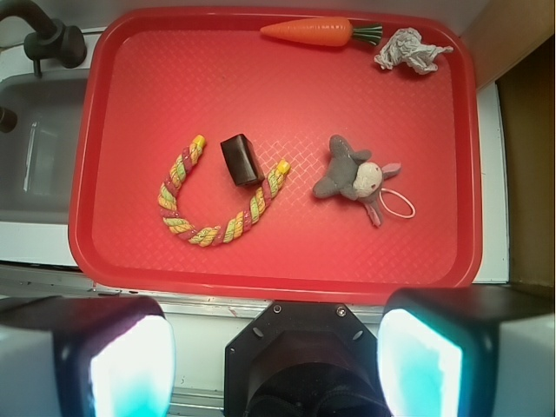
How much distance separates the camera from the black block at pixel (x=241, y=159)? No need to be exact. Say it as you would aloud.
Twenty-six centimetres.
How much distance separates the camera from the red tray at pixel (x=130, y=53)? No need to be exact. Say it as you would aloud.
Thirty-one centimetres.
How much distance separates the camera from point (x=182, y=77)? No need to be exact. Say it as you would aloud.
Thirty-one centimetres.
